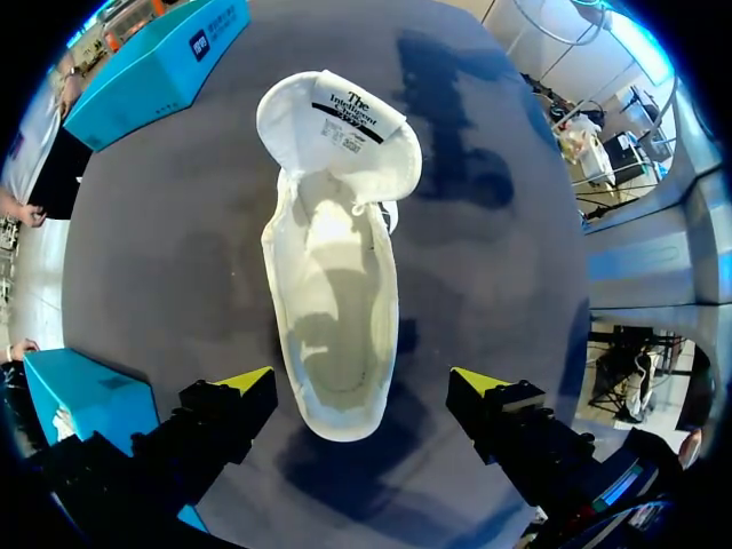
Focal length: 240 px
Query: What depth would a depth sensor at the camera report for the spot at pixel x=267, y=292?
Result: 22.3 centimeters from the camera.
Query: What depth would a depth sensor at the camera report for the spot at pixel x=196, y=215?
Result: 22.2 centimeters from the camera.
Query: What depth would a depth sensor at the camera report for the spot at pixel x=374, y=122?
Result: 8.0 centimeters from the camera.
